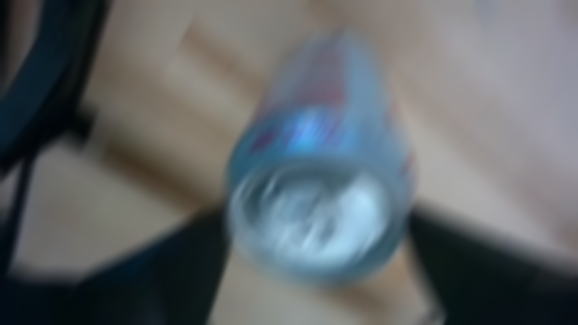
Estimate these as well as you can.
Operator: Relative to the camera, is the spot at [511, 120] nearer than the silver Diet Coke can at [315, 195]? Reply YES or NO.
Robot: NO.
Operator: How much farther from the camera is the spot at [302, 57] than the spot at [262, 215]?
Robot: Something like 0.039m.
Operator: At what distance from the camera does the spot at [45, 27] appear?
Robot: About 0.163m from the camera.
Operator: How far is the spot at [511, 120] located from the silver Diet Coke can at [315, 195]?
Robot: Looks like 0.166m.
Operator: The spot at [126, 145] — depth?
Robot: Around 0.242m.
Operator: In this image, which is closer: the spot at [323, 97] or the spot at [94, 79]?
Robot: The spot at [323, 97] sits closer.
